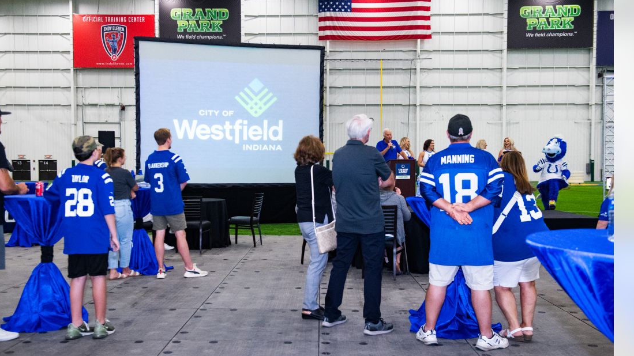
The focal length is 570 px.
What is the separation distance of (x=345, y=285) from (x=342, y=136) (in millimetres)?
15647

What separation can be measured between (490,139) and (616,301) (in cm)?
2117

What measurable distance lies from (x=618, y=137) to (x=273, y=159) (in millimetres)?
9297

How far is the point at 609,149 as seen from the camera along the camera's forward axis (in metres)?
22.1

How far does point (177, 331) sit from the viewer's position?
12.8ft

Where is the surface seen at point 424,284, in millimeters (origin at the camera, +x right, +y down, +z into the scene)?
(1051, 1050, 5599)

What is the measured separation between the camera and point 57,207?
404cm

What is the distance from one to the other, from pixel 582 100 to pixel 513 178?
2009cm

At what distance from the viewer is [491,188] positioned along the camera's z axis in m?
3.30

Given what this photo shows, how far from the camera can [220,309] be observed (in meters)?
4.57

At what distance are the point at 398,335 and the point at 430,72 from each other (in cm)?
1817

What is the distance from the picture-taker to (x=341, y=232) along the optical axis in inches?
155

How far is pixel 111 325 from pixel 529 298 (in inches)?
111

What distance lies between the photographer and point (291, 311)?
455cm

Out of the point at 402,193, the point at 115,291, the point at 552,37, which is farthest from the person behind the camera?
the point at 552,37

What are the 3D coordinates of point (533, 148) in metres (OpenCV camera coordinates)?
(8.19, -1.12, 21.82)

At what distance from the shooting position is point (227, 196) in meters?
10.4

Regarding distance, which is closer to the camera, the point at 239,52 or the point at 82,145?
the point at 82,145

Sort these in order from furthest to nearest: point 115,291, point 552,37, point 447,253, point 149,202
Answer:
point 552,37 > point 149,202 > point 115,291 > point 447,253

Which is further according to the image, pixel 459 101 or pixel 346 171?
pixel 459 101

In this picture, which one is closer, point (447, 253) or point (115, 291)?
point (447, 253)

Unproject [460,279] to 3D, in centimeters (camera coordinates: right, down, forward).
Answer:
(98, 69, 390)

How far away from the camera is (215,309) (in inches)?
180
